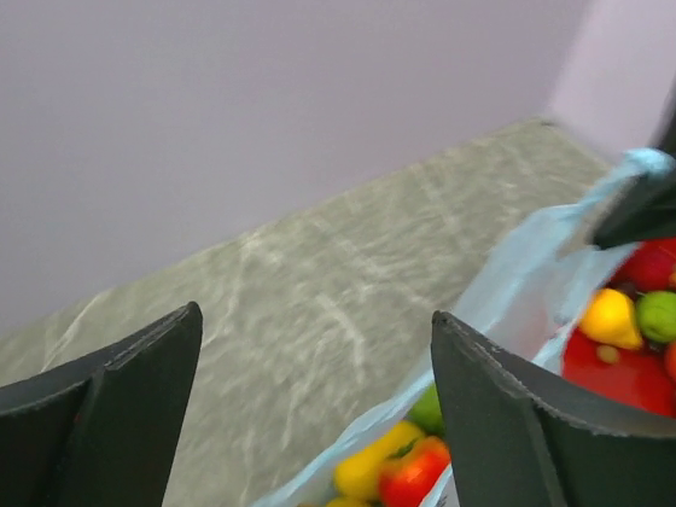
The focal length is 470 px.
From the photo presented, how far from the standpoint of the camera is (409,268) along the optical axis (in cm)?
74.4

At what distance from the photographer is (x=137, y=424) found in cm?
10.2

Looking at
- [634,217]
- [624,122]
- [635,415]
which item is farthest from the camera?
[624,122]

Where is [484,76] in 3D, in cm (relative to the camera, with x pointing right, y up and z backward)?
(26.5, 32.0, -86.0)

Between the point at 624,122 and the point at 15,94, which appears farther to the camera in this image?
the point at 624,122

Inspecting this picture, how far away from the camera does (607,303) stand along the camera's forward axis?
2.069 feet

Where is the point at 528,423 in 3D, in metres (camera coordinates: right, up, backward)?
(0.031, -0.027, -0.075)

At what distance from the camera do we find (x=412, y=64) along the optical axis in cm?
74.4

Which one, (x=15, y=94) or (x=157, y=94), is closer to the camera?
(x=15, y=94)

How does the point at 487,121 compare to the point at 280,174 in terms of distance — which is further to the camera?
the point at 487,121

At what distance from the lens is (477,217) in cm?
82.2

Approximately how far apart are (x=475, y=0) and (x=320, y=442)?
676mm

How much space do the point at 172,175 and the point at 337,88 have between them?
26.7 centimetres

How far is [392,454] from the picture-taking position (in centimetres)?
51.8

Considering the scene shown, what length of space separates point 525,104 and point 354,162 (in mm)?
433

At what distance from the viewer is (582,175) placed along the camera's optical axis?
909 mm

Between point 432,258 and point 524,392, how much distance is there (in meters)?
0.686

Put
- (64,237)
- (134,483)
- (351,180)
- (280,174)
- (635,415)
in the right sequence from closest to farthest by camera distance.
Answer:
(635,415) → (134,483) → (64,237) → (280,174) → (351,180)

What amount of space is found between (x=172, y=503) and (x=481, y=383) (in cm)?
53.1

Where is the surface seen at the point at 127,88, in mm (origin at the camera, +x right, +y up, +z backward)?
(-237, 185, -529)

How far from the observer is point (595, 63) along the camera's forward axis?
0.931m

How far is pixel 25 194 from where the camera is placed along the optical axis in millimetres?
543

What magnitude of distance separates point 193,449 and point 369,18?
599mm
